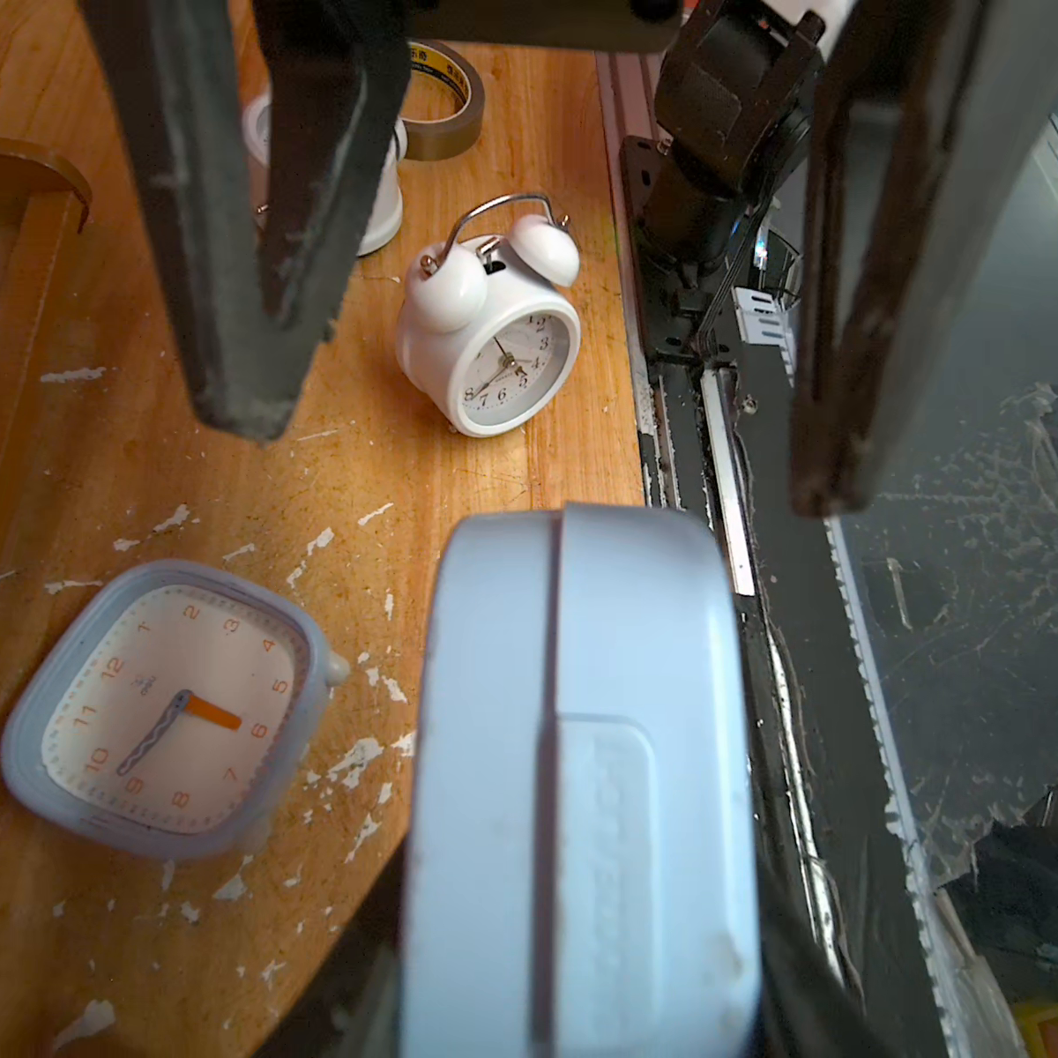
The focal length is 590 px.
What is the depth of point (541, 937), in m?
0.065
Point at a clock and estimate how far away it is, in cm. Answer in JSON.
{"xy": [486, 328], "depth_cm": 25.6}
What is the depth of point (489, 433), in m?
0.312
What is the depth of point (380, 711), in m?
0.264
